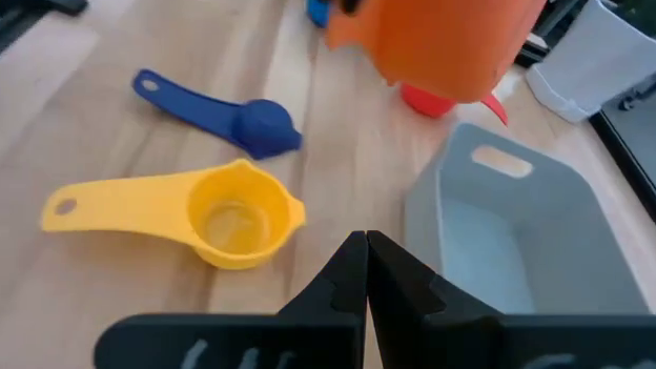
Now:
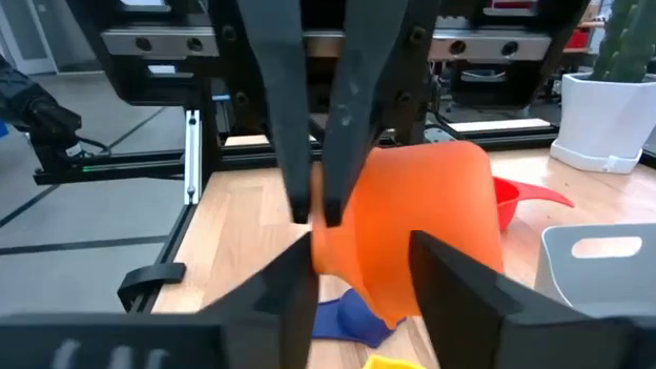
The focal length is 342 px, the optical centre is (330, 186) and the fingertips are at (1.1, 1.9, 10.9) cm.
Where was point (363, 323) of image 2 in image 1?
[253, 133]
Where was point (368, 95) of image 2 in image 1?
out of view
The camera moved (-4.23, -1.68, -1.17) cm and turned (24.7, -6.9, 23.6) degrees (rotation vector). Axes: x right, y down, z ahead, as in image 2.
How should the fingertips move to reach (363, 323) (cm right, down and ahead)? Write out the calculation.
Same point in image 1: (253, 133)
Lens distortion: small
Corrected for the turn = (253, 133) rotated by (-24.7, 6.9, -23.6) degrees = (308, 307)
Parallax in x = 308 - 363 = -55 px
Pixels from centre = 308 - 330 = -22 px
Depth = (focal length · move right - pixels from centre · move ahead) / parallax = (342 · (-4.23) - (-22) · (-1.17)) / (-55) = (-1446.66 - 25.74) / (-55) = -1472.4 / (-55) = 26.8 cm
Right of the camera = (x - centre x) · depth / focal length = (363 - 330) · 26.8 / 342 = 2.6 cm
Down from the camera = (y - centre y) · depth / focal length = (323 - 186) · 26.8 / 342 = 10.7 cm
From the fingertips = (right, down, depth) - fingertips = (2.6, 10.7, 26.8) - (1.1, 1.9, 10.9) = (1.5, 8.8, 15.9) cm
Between the fingers? no
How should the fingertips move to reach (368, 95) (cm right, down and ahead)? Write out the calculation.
Same point in image 1: out of view, so can't triangulate
Estimated depth ≈ 9.4 cm
Right of the camera = (x - centre x) · depth / focal length = (368 - 330) · 9.4 / 342 = 1.0 cm
Down from the camera = (y - centre y) · depth / focal length = (95 - 186) · 9.4 / 342 = -2.5 cm
From the fingertips = (right, down, depth) - fingertips = (1.0, -2.5, 9.4) - (1.1, 1.9, 10.9) = (-0.1, -4.4, -1.5) cm
Between the fingers? no
